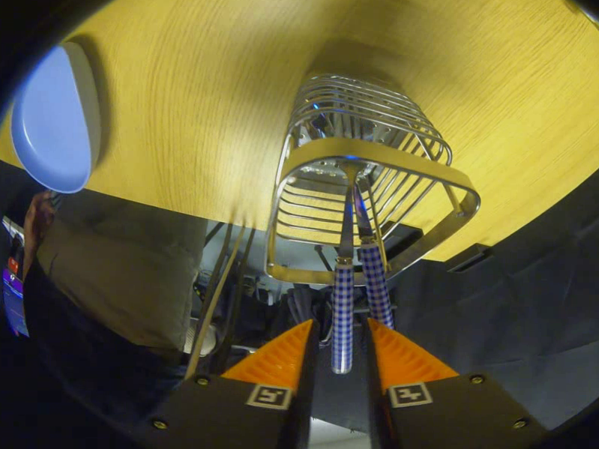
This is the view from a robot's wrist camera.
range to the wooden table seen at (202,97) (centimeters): 16
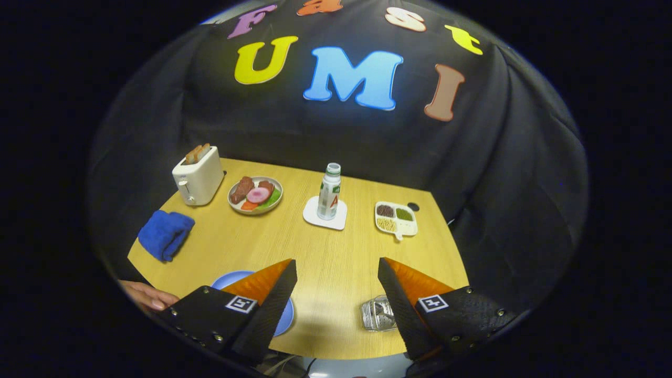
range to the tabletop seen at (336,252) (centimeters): 48
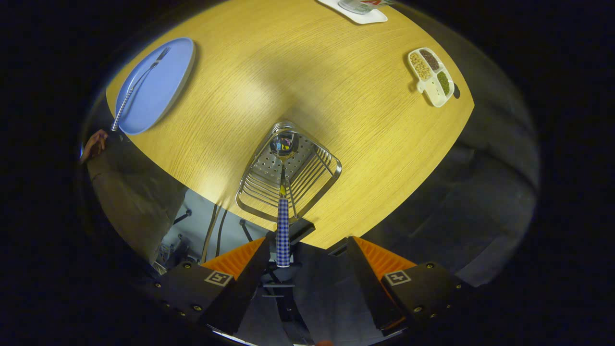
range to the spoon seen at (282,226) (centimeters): 16
